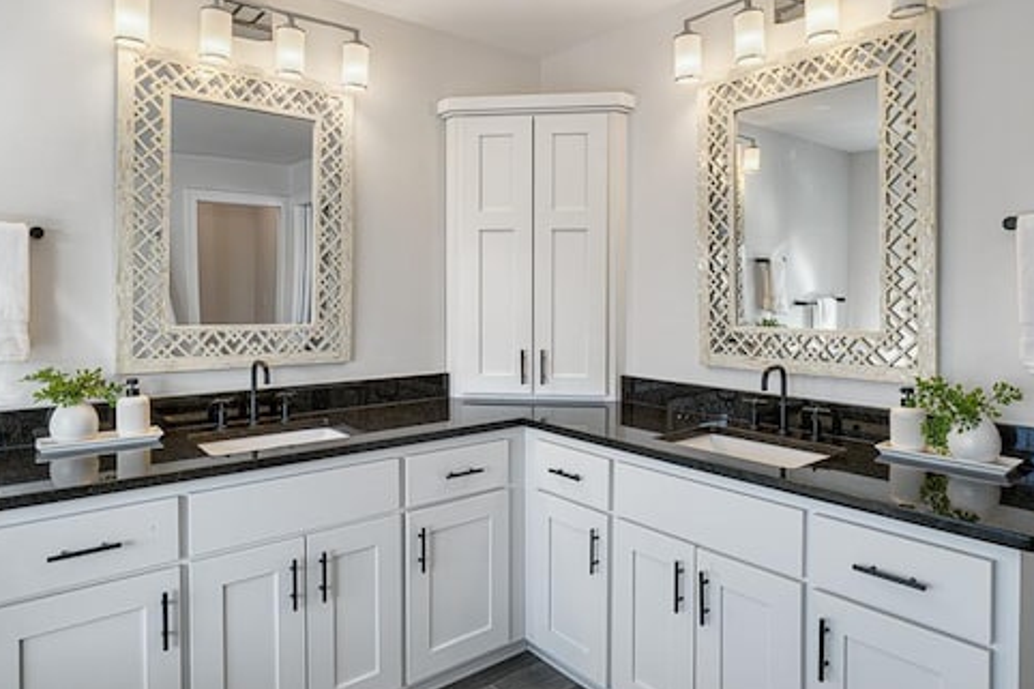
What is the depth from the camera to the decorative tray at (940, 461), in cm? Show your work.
Edge pixels: (877, 454), (1018, 471)
Physical size across the view ≈ 36.1 cm
Size in the image = sqrt((1018 - 877)^2 + (471 - 454)^2) = 142 px
Focal length ≈ 650 px
Distance = focal length * physical size / size in the image = 650 * 36.1 / 142 = 165.2 cm
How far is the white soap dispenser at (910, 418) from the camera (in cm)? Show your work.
Edge pixels: (906, 386), (907, 451)
Physical size across the view ≈ 17.8 cm
Size in the image = sqrt((907 - 906)^2 + (451 - 386)^2) = 65 px
Distance = focal length * physical size / size in the image = 650 * 17.8 / 65 = 178.0 cm
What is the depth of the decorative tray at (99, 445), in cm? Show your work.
Edge pixels: (34, 449), (163, 437)
Physical size across the view ≈ 36.4 cm
Size in the image = sqrt((163 - 34)^2 + (449 - 437)^2) = 130 px
Distance = focal length * physical size / size in the image = 650 * 36.4 / 130 = 182.0 cm
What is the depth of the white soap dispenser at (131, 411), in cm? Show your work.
Edge pixels: (133, 377), (133, 437)
Physical size across the view ≈ 17.8 cm
Size in the image = 437 - 377 = 60 px
Distance = focal length * physical size / size in the image = 650 * 17.8 / 60 = 192.8 cm
